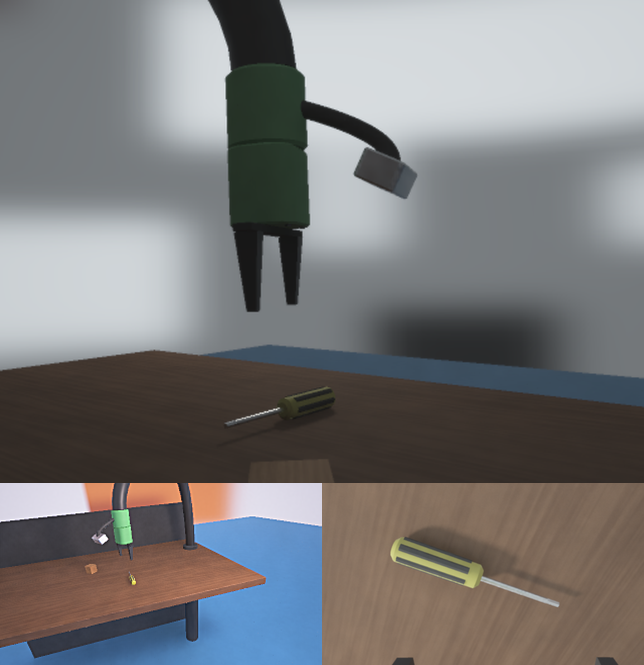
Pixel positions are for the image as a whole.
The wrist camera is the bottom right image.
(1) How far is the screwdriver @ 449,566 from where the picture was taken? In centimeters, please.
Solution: 18.3 centimeters
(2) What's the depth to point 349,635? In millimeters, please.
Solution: 238 millimeters
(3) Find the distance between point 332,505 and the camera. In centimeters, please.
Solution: 18.8 centimeters
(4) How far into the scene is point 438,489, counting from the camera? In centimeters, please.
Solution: 17.8 centimeters
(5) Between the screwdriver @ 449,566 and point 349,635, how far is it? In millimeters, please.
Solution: 122 millimeters
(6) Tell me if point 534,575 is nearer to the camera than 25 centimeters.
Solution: yes
